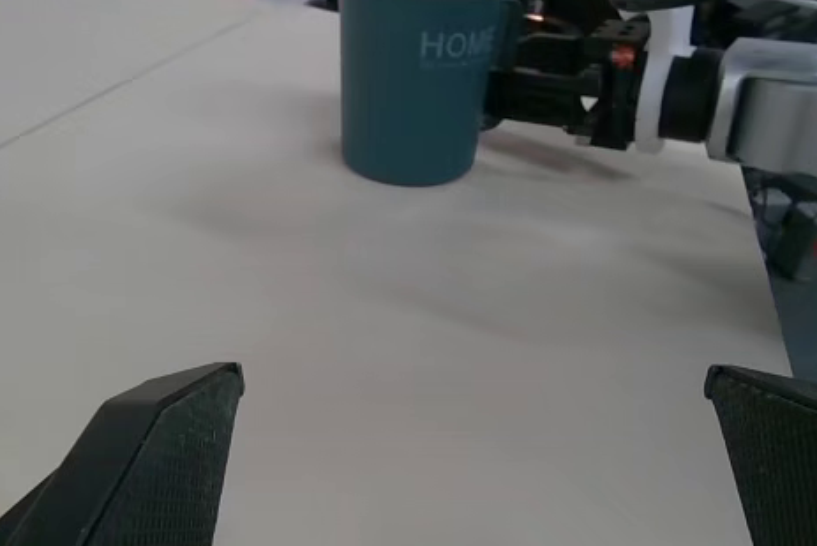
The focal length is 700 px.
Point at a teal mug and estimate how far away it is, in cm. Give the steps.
Pixel: (419, 69)
Opposite edges: (341, 72), (489, 72)
Span in pixels = 489 - 341 = 148 px
Actual span: about 7.3 cm
Distance from the camera = focal length * actual span / span in pixels = 700 * 7.3 / 148 = 34.5 cm
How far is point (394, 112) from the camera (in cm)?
33.7
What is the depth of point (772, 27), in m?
0.398
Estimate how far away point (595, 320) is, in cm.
28.3
